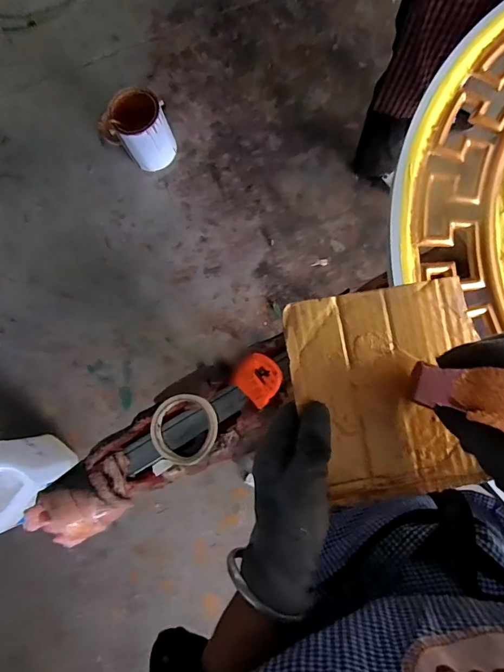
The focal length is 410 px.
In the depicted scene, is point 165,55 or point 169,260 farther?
point 165,55

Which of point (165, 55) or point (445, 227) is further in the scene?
point (165, 55)

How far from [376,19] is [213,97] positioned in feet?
2.391

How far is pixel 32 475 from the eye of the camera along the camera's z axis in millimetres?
1082

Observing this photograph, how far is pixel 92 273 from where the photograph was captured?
1.567 m

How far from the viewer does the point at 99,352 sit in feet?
4.832

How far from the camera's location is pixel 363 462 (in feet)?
1.036

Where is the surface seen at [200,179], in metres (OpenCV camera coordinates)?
(-0.196, -0.594, 1.553)

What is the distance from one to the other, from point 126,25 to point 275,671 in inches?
87.68

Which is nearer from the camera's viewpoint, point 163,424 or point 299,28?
point 163,424

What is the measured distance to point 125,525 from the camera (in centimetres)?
131.7

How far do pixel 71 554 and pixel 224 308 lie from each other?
0.903 meters

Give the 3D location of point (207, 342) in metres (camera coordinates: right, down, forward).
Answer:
(-0.144, 0.022, 1.336)

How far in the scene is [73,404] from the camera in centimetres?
138.8

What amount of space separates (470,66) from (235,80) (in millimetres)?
1398

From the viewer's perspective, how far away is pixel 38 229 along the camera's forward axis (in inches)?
65.82

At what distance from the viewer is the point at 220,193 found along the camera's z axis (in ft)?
5.061

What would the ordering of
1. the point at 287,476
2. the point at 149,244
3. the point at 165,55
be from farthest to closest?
the point at 165,55, the point at 149,244, the point at 287,476

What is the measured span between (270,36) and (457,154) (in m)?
1.585

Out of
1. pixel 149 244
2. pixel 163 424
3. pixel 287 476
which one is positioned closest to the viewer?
pixel 287 476

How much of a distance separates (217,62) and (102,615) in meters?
2.097

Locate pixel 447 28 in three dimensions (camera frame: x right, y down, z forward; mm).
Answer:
(329, -517, 689)

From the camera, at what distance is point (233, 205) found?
1513 millimetres
